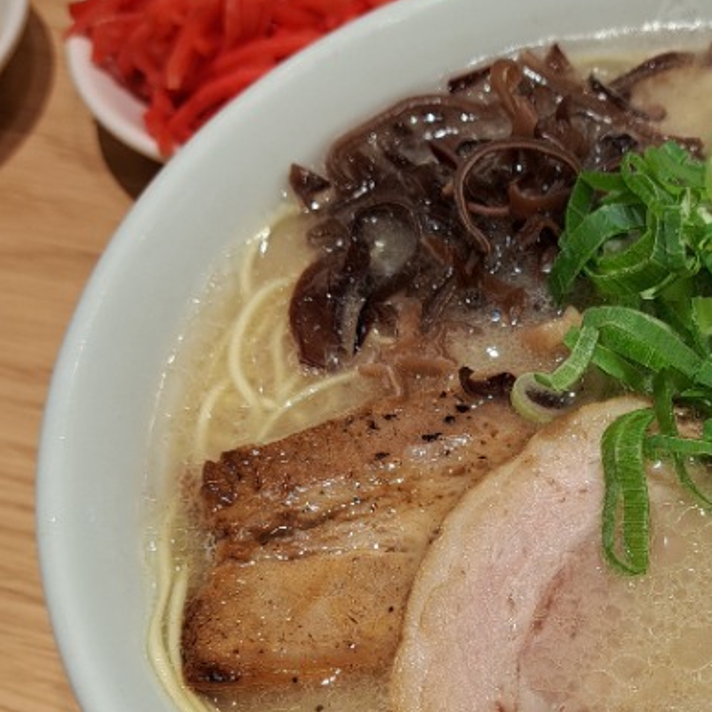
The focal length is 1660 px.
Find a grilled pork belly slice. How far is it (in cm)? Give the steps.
Location: (333, 534)
Edges: (189, 681), (468, 391)
Apparent size = √((468 − 189)² + (681 − 391)²) = 402 px
True size ≈ 5.7 cm
Depth = focal length × true size / apparent size = 1660 × 5.7 / 402 = 23.5 cm
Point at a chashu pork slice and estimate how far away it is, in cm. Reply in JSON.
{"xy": [516, 674], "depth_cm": 23.1}
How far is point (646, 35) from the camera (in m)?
0.286
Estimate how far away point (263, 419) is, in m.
0.258
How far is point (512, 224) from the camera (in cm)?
26.3
